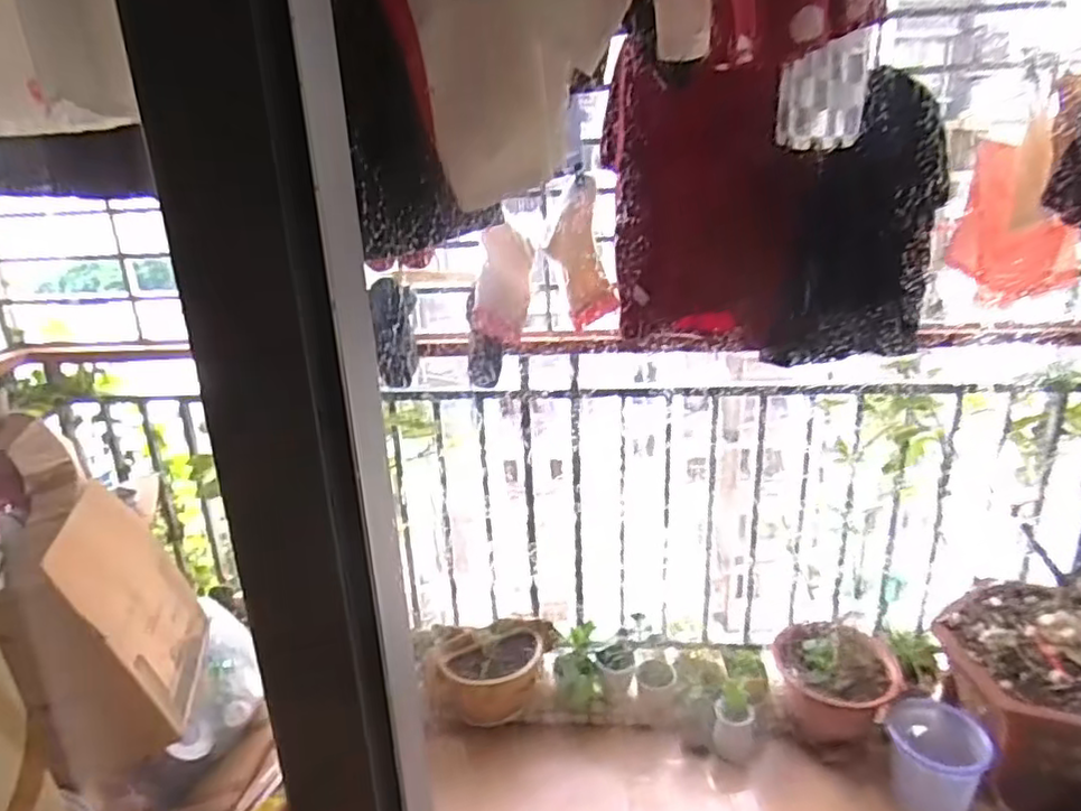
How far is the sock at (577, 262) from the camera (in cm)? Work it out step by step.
Opposite edges: (574, 176), (601, 318)
True span ≈ 36.7 cm
Span in the image = √((601 - 574)² + (318 - 176)²) = 145 px
Focal length ≈ 700 px
Depth = focal length × true span / span in the image = 700 × 36.7 / 145 = 177.2 cm
